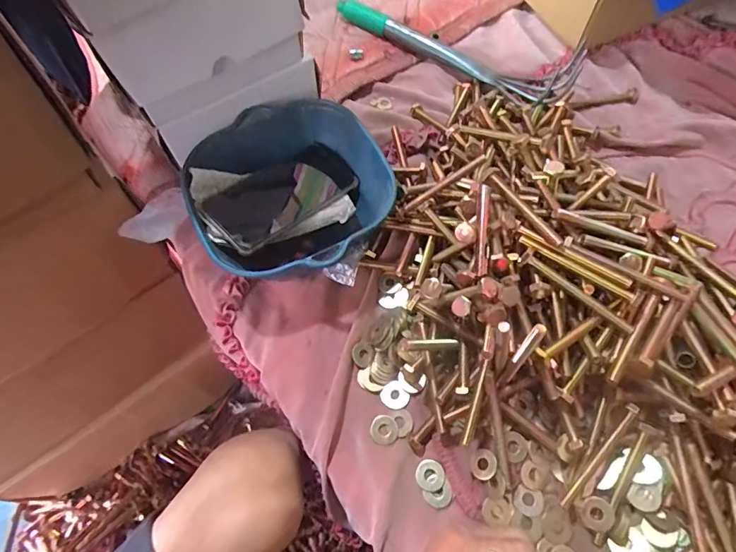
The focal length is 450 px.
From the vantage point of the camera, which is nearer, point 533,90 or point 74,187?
point 74,187

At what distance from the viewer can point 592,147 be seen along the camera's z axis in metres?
0.551

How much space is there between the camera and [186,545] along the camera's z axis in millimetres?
344

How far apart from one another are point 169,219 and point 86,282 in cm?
14.1

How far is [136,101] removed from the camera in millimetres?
396

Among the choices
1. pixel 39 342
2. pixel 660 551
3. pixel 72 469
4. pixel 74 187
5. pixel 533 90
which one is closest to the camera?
pixel 660 551

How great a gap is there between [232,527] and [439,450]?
7.12 inches

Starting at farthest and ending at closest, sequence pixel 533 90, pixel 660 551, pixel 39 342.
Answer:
pixel 533 90, pixel 39 342, pixel 660 551

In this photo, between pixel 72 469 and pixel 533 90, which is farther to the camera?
pixel 72 469

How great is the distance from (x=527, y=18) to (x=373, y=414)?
605mm

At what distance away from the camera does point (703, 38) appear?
60.4cm

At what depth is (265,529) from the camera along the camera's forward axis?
1.188ft

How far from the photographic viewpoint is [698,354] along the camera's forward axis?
35.4cm

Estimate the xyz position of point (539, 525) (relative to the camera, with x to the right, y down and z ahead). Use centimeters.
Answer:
(14.2, 20.7, 36.9)

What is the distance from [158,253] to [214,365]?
306 millimetres

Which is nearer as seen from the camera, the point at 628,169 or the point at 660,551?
the point at 660,551

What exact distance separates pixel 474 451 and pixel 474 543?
3.82 inches

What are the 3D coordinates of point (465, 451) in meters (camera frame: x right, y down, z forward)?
(0.085, 0.155, 0.392)

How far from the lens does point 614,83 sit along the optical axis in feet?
1.941

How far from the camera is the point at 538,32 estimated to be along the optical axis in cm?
63.7

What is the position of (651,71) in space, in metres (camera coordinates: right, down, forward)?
(0.380, -0.274, 0.596)

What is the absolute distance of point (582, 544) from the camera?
0.362 metres

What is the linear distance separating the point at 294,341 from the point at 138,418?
1.517 feet
